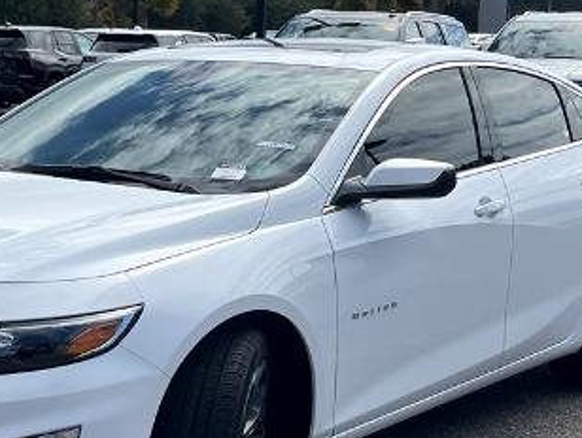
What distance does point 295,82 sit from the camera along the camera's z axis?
5.14 metres

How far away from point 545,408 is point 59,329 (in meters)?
3.14

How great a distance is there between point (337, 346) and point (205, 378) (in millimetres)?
685

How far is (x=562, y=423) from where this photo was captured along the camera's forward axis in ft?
19.4

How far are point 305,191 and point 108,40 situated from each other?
20.4m

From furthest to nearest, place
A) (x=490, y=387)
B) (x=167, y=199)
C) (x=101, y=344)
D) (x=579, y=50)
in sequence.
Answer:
(x=579, y=50)
(x=490, y=387)
(x=167, y=199)
(x=101, y=344)

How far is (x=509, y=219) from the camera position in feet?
17.9

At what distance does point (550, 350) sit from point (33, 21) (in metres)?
61.7

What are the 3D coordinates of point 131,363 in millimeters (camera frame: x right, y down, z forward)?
(-419, 380, 3643)

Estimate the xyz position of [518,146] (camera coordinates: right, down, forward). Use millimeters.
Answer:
(930, -298, 5826)

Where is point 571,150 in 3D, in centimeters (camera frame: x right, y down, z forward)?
(121, -30, 619)

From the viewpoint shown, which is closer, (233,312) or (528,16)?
(233,312)

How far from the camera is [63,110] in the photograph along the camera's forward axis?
5343mm

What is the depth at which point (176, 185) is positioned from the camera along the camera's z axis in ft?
14.7

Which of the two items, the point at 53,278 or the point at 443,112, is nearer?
the point at 53,278

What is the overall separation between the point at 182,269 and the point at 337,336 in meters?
0.75

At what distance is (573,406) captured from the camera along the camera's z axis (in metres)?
6.19

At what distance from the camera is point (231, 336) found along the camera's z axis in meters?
4.00

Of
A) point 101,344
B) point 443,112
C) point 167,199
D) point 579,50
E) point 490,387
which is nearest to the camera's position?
point 101,344

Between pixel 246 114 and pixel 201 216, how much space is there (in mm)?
871

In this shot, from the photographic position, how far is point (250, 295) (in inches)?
158

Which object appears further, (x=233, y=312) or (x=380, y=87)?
(x=380, y=87)

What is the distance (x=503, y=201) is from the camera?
546 centimetres
